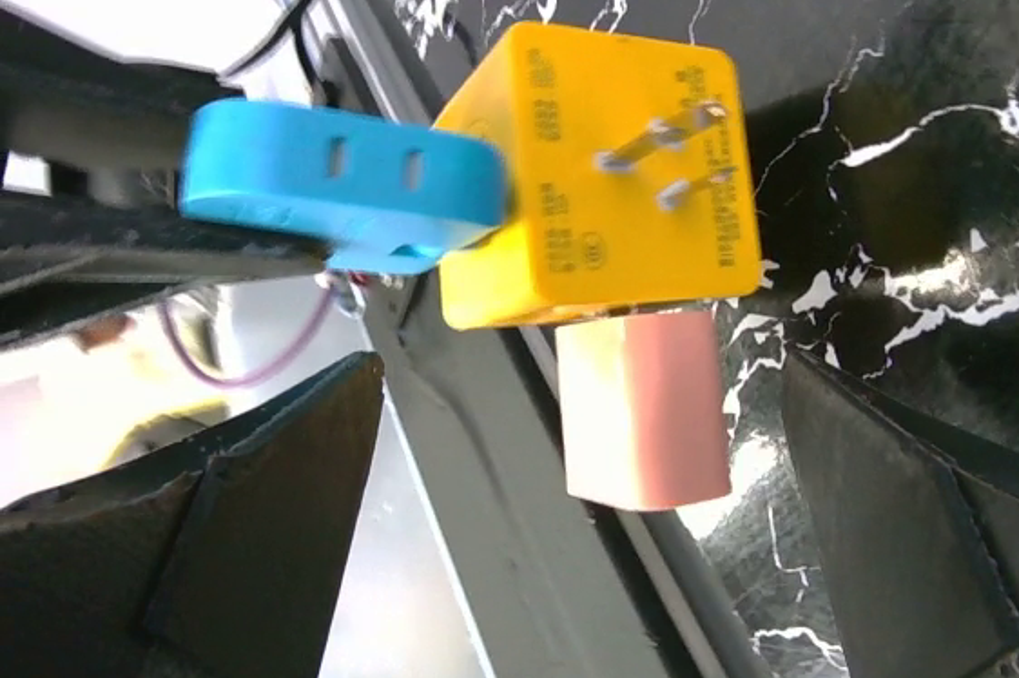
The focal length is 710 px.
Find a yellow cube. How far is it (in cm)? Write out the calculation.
Position in the image: (590, 242)
Endpoints: (585, 29), (603, 311)
Apparent size = sqrt((603 - 585)**2 + (311 - 29)**2) = 283 px
True size ~ 6.0 cm
Distance from the camera = focal length * true size / apparent size = 710 * 6.0 / 283 = 15.1 cm
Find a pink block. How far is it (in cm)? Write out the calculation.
Position in the image: (646, 448)
Endpoints: (635, 316), (650, 510)
Apparent size = sqrt((650 - 635)**2 + (510 - 316)**2) = 195 px
True size ~ 4.1 cm
Distance from the camera = focal length * true size / apparent size = 710 * 4.1 / 195 = 14.9 cm
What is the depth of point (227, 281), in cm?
14.5
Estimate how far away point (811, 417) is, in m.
0.129
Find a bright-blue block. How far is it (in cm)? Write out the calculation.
Position in the image: (396, 194)
Endpoints: (185, 161), (503, 220)
Apparent size = sqrt((503 - 185)**2 + (220 - 161)**2) = 323 px
True size ~ 5.3 cm
Distance from the camera = focal length * true size / apparent size = 710 * 5.3 / 323 = 11.7 cm
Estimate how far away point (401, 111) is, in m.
0.390
